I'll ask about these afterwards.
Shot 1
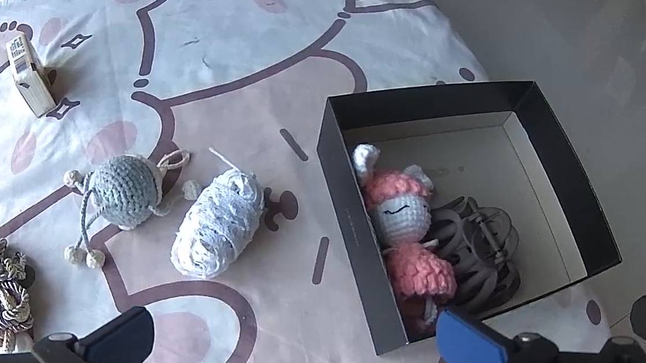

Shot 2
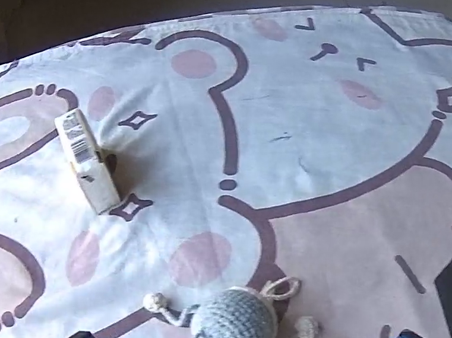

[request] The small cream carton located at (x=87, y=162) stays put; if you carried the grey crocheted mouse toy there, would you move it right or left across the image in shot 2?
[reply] Left
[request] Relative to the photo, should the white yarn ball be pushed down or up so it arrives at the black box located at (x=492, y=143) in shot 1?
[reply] Up
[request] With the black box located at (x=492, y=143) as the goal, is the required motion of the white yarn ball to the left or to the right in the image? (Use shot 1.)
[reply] Right
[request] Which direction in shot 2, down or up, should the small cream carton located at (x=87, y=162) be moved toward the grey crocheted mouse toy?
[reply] Down
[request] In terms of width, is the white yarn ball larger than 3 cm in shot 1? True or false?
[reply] True
